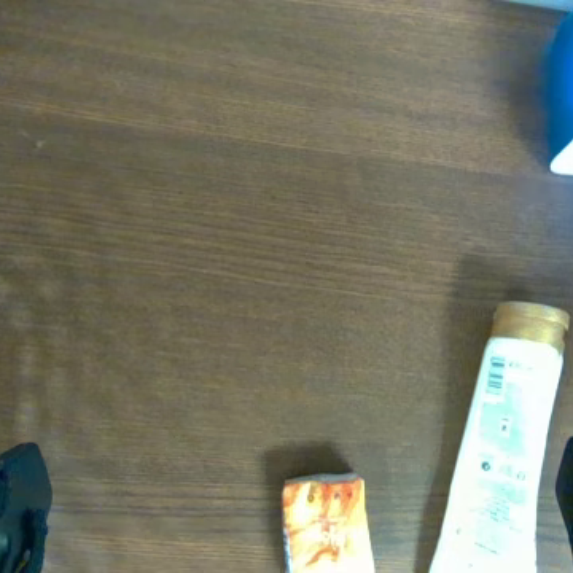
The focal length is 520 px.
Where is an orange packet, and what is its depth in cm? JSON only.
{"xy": [328, 548], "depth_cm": 32.6}
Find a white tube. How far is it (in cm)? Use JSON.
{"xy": [487, 534], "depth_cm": 33.8}
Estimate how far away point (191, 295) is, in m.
0.365
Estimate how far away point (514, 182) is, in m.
0.402
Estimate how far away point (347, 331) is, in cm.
37.3
